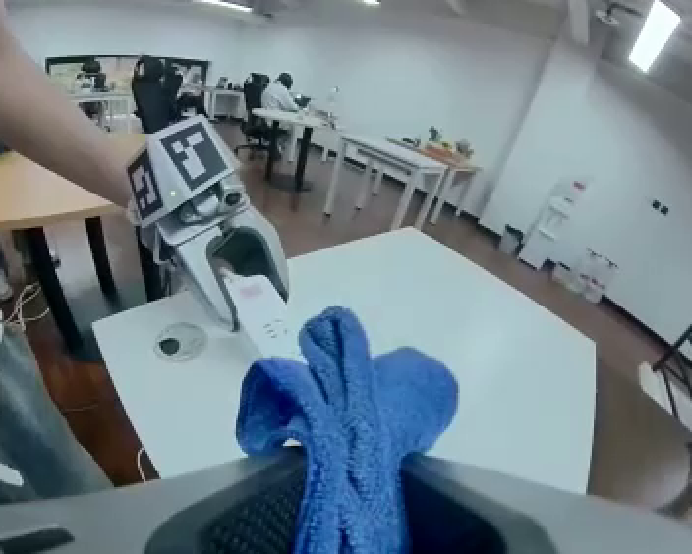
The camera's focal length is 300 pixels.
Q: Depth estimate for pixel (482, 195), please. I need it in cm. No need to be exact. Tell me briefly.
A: Pixel (482, 195) sits 382 cm from the camera.
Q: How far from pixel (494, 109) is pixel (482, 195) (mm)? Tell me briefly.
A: Pixel (494, 109) lies at a distance from pixel (482, 195) of about 1172 mm.
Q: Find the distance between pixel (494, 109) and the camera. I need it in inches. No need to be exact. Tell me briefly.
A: Seen from the camera, pixel (494, 109) lies at a depth of 133 in.
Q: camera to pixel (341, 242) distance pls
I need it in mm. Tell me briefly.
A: From the viewpoint of this photo, pixel (341, 242) is 2507 mm away.
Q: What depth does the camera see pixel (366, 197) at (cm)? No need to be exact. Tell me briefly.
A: From the viewpoint of this photo, pixel (366, 197) is 364 cm away.
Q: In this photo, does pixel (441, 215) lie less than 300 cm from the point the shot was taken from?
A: no
